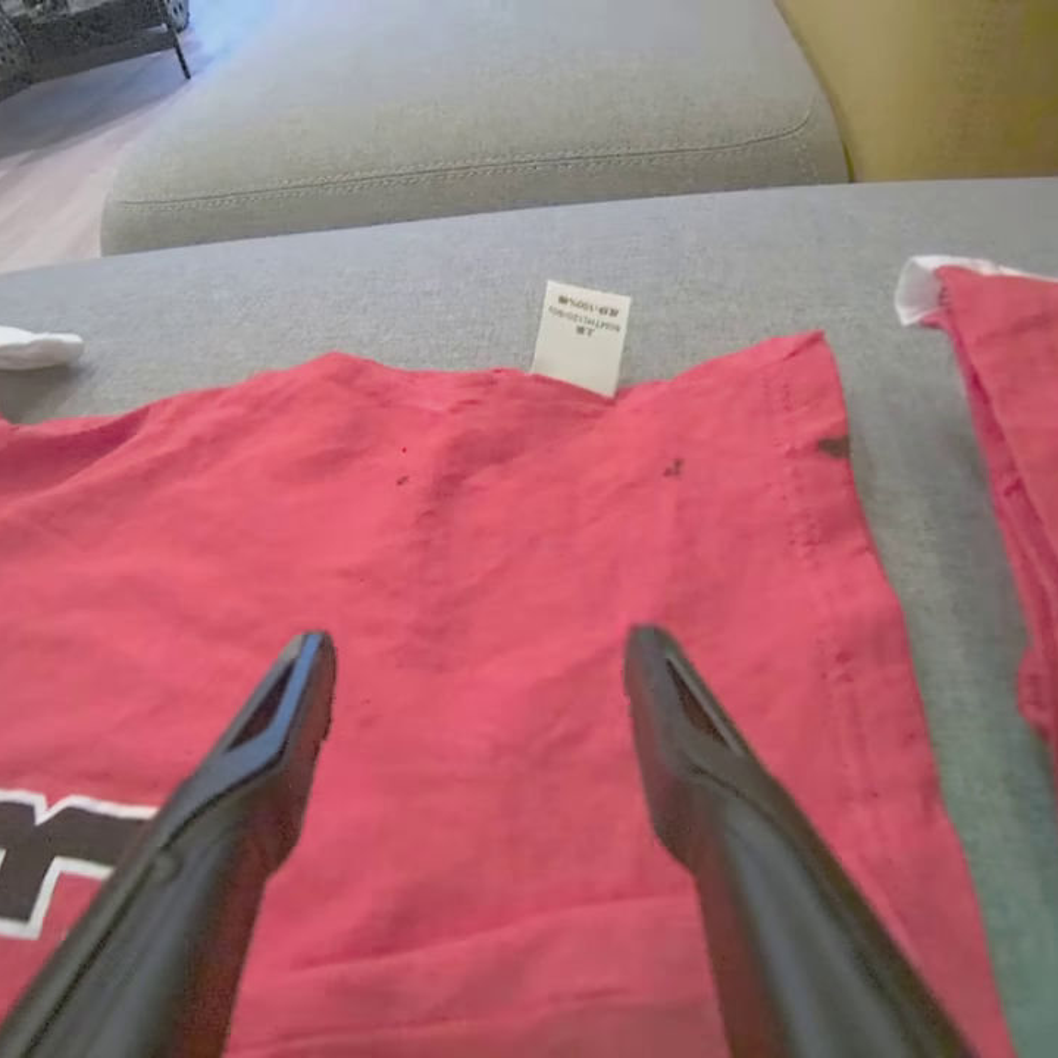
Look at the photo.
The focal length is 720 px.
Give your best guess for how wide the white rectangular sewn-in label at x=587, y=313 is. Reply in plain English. Side to side, the width of the white rectangular sewn-in label at x=587, y=313 is about 2.4 cm.
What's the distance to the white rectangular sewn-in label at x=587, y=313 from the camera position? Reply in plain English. The distance from the camera to the white rectangular sewn-in label at x=587, y=313 is 21.2 cm.
